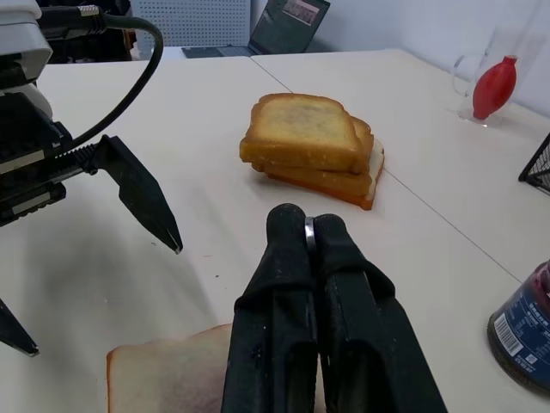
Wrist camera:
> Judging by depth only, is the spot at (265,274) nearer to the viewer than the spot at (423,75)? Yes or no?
yes
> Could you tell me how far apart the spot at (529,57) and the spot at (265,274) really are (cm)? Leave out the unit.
57.1
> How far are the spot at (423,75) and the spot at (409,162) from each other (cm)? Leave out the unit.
37.1
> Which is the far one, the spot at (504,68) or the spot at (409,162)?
spot at (504,68)
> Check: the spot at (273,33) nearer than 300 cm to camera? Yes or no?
yes
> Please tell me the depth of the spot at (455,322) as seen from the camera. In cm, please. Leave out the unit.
23.6
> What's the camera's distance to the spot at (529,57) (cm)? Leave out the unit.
45.7
